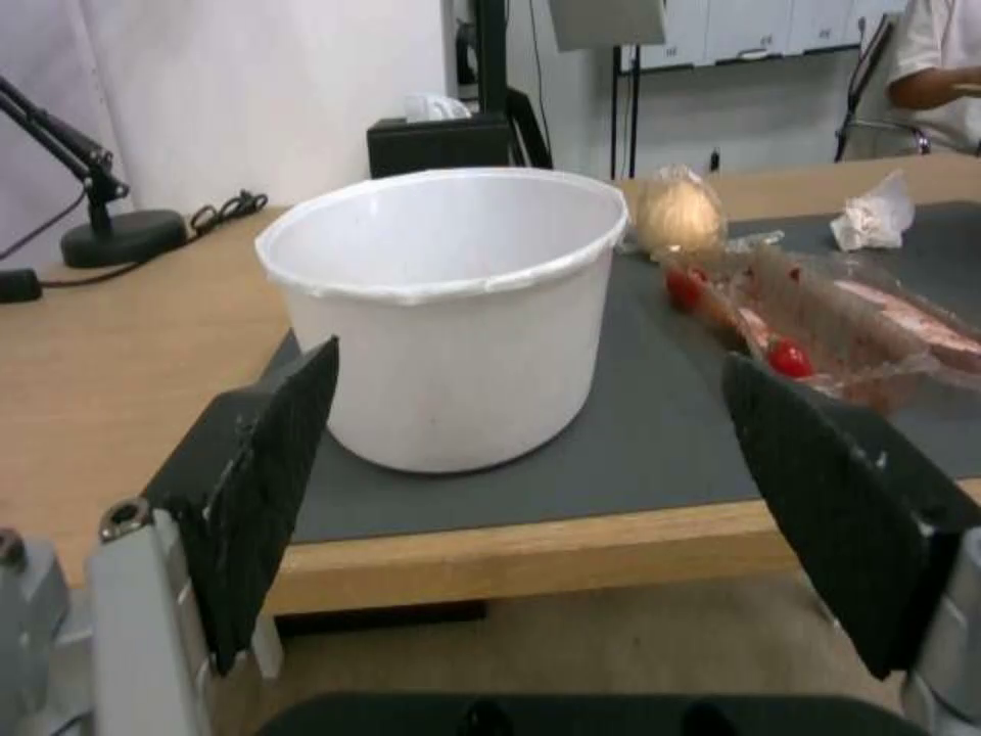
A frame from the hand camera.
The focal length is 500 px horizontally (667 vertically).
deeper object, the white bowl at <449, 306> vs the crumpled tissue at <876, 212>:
crumpled tissue
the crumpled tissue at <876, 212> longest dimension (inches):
3.5
